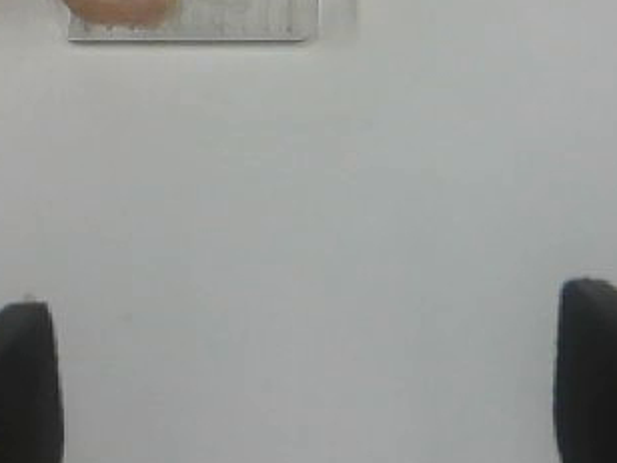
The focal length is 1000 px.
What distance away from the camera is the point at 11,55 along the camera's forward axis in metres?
0.462

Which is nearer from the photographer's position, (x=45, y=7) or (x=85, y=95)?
(x=85, y=95)

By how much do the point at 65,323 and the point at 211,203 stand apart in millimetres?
75

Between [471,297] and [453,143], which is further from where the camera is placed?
[453,143]

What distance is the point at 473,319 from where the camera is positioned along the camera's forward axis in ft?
1.266

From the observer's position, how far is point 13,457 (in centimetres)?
10.4

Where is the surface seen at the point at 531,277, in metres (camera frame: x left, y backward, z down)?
(-0.086, -0.395, 0.017)

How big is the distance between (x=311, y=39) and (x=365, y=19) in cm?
2.9

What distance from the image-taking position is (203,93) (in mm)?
448

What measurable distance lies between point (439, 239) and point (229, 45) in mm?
140

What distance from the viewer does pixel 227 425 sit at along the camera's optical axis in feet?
1.198

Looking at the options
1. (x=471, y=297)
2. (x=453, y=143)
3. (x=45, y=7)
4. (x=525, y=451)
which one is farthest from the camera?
(x=45, y=7)

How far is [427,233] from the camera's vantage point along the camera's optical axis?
0.407m

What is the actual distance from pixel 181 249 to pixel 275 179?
0.165ft

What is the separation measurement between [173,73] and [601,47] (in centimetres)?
19.8

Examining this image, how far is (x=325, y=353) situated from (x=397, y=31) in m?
0.168

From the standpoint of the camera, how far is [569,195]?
416 millimetres

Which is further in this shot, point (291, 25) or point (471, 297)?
point (291, 25)

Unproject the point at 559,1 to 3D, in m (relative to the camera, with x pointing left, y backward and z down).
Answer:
(-0.121, -0.475, -0.111)

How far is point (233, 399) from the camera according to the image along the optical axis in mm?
370

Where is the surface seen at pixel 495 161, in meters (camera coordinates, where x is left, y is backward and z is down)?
(-0.079, -0.426, -0.030)

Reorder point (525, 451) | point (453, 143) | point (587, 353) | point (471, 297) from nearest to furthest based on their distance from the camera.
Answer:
point (587, 353)
point (525, 451)
point (471, 297)
point (453, 143)

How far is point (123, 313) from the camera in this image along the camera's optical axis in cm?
38.9
